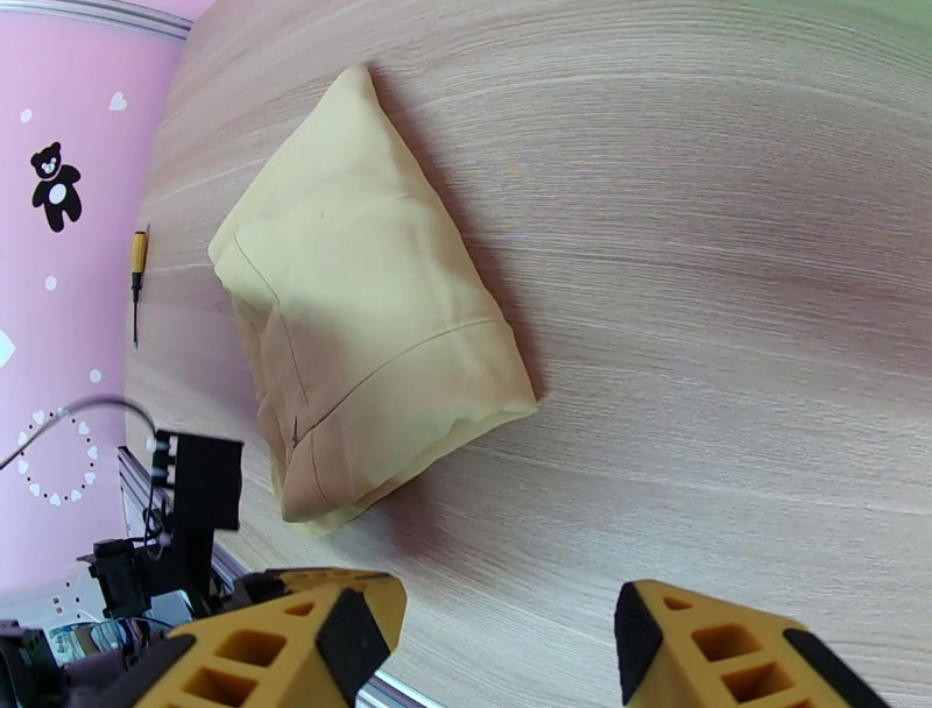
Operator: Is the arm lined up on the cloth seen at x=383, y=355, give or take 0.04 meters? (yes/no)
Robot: no
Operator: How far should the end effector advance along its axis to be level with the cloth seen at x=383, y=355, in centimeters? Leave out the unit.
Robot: 15.7
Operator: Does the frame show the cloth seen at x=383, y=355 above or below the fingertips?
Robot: above
